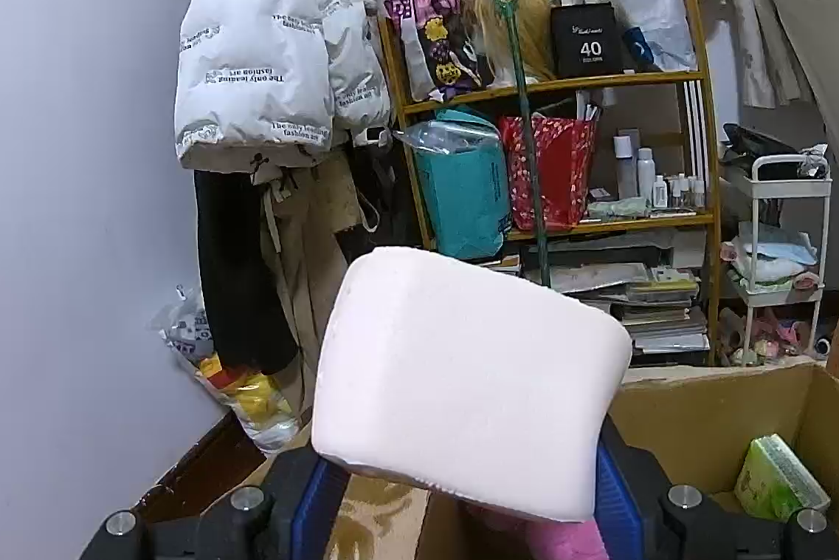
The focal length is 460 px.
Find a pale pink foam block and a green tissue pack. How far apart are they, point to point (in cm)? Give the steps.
Pale pink foam block: pixel (465, 380), depth ~ 9.3 cm
Green tissue pack: pixel (772, 487), depth ~ 21.9 cm
Gap across the image ~ 22.0 cm
Depth gap = 21.9 - 9.3 = 12.6 cm
Straight-line distance = sqrt(gap across the image**2 + depth gap**2) = sqrt(22.0**2 + 12.6**2) = 25.4 cm
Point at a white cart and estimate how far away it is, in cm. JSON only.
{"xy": [756, 187], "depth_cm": 71.9}
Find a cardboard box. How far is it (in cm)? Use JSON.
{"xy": [699, 423], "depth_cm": 25.4}
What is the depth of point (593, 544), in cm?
22.1
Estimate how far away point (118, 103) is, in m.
0.785
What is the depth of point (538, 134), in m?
0.910
